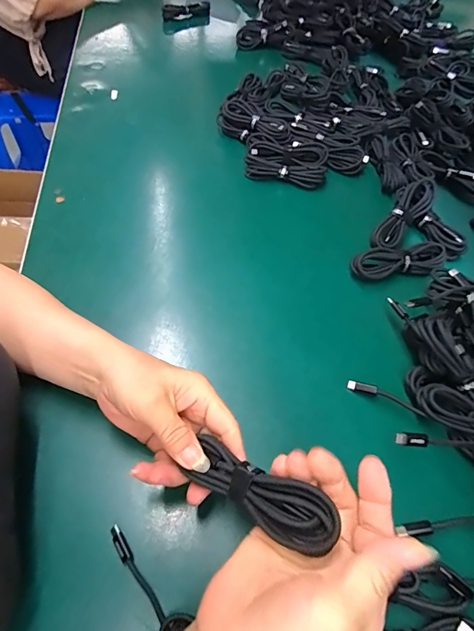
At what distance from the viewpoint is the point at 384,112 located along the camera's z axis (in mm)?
612

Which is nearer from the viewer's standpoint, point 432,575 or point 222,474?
point 222,474

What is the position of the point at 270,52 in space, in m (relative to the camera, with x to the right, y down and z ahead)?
(0.065, -0.524, 0.760)

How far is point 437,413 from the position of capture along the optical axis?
34.1 cm

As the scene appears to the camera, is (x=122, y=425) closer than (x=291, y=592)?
No

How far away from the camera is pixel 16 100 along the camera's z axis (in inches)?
40.43

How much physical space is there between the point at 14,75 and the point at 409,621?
127.0 centimetres

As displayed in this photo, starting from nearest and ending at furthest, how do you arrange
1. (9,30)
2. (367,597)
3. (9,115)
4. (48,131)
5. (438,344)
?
(367,597)
(438,344)
(9,30)
(9,115)
(48,131)

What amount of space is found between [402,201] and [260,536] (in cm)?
41.8

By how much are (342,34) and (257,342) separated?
27.45 inches

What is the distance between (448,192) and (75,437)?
21.74 inches

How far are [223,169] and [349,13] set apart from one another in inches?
17.33

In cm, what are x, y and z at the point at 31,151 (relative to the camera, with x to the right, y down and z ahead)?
(-78.1, -62.4, 141.3)

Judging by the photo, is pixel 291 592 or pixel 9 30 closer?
pixel 291 592

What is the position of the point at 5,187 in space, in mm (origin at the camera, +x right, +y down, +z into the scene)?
(-680, -377, 1094)

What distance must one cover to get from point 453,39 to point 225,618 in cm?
100.1

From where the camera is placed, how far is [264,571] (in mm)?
219

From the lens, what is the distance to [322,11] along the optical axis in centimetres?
79.1

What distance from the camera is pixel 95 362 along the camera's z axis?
300mm

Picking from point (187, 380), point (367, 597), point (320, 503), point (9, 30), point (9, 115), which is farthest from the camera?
point (9, 115)

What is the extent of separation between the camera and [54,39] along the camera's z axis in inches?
32.86

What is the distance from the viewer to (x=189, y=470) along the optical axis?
26.2 centimetres

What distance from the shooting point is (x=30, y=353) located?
31.8 centimetres
